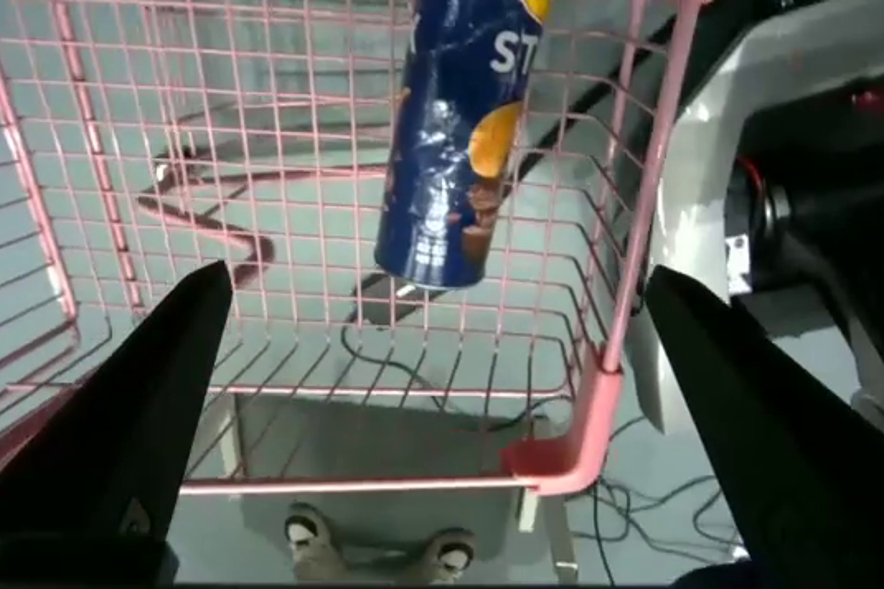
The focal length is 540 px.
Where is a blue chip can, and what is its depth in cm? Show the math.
Position in the image: (452, 149)
Edge pixels: (396, 126), (511, 149)
Span in pixels = √((511 - 396)² + (149 - 126)²) = 117 px
Real span ≈ 5.8 cm
Distance = focal length · real span / span in pixels = 540 · 5.8 / 117 = 26.8 cm
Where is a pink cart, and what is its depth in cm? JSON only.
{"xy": [599, 413], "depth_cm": 23.9}
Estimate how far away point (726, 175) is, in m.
0.640
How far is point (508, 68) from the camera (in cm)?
24.5
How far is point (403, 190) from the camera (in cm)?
27.5
